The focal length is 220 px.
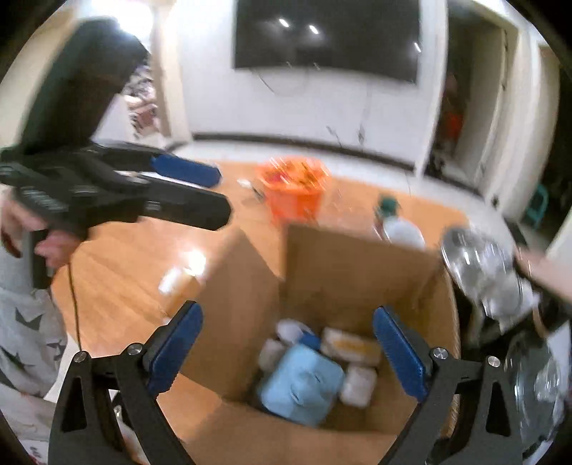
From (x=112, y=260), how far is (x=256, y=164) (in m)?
0.523

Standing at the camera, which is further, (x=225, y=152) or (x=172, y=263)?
(x=225, y=152)

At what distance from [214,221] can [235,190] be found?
491mm

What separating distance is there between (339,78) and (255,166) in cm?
144.0

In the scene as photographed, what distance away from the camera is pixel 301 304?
27.6cm

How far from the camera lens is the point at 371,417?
0.182 m

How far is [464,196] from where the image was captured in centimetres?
154.2

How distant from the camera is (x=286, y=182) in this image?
40.1 cm

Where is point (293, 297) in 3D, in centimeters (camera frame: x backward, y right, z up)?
(-26.9, 1.0, -6.7)

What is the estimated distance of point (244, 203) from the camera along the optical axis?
0.529 meters

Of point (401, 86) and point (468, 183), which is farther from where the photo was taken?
point (468, 183)

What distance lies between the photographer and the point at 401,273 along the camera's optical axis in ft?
0.653

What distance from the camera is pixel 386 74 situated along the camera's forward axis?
1.174m

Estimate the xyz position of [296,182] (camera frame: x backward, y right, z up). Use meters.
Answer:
(-0.401, 0.020, 0.115)

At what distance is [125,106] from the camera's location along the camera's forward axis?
4.303 feet

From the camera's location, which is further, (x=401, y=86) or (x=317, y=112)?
(x=317, y=112)

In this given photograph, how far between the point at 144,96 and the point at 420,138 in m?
4.070
